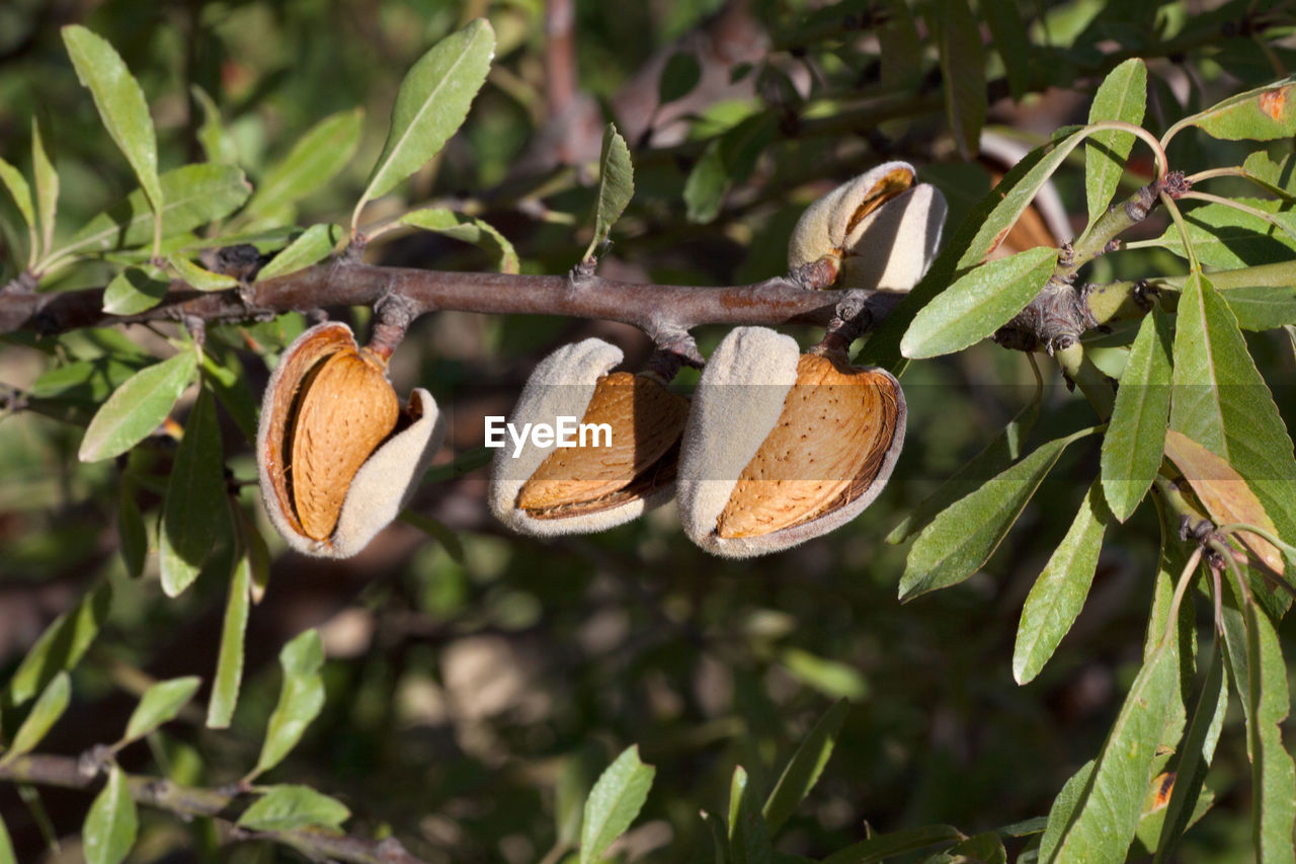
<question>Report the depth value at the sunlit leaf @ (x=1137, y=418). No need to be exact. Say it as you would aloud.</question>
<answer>Twenty-three centimetres</answer>
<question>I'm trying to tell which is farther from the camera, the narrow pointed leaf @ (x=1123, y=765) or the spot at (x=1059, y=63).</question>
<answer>The spot at (x=1059, y=63)</answer>
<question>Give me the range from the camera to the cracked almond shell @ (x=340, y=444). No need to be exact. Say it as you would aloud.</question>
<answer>Twenty-five centimetres</answer>
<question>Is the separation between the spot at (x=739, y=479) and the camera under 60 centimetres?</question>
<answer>Yes</answer>
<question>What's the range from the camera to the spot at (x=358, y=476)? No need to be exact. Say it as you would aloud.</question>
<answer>Twenty-five centimetres</answer>
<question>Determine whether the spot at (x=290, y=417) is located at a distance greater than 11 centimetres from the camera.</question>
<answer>Yes</answer>
